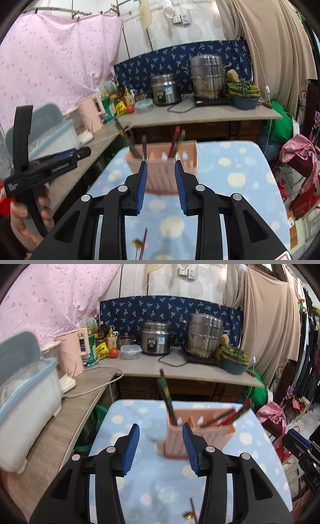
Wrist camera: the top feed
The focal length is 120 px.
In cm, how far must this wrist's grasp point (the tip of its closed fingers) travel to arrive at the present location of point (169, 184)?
21.7

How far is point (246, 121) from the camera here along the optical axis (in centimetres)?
71.4

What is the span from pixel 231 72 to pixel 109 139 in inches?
39.12

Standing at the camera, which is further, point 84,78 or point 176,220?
point 84,78

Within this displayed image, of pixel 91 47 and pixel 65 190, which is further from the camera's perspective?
pixel 91 47

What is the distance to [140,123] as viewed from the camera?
815mm

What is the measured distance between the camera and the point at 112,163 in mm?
545

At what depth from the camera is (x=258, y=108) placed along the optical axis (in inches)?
26.23

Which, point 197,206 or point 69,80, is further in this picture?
point 69,80

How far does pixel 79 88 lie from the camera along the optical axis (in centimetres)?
79.1

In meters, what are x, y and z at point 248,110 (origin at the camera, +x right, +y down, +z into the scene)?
(0.592, -0.161, 0.668)

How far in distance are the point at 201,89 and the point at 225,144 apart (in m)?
0.49

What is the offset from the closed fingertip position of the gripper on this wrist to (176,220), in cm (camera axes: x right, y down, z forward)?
(3.9, 18.6, 13.6)

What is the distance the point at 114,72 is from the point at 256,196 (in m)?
1.57

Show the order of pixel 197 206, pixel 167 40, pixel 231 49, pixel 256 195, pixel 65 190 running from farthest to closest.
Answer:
pixel 167 40
pixel 231 49
pixel 65 190
pixel 256 195
pixel 197 206

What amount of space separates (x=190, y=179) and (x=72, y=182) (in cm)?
49.1

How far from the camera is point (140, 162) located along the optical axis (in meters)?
0.29

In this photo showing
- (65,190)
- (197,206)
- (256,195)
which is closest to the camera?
(197,206)

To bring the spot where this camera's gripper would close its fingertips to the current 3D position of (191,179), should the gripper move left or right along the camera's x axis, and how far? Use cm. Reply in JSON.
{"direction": "right", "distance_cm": 2.3}

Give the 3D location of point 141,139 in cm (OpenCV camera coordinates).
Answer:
(-16.2, 4.4, 100.2)

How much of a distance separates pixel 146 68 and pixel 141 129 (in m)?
0.68

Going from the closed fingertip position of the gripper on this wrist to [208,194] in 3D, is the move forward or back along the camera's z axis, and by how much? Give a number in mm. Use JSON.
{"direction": "back", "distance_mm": 61}

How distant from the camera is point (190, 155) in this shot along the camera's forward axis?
12.99 inches

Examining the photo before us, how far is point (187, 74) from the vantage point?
1103mm

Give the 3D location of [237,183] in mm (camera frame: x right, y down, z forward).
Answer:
(233, 151, 307)

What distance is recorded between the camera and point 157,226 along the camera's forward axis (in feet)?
0.85

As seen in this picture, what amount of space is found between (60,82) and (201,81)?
39.47 inches
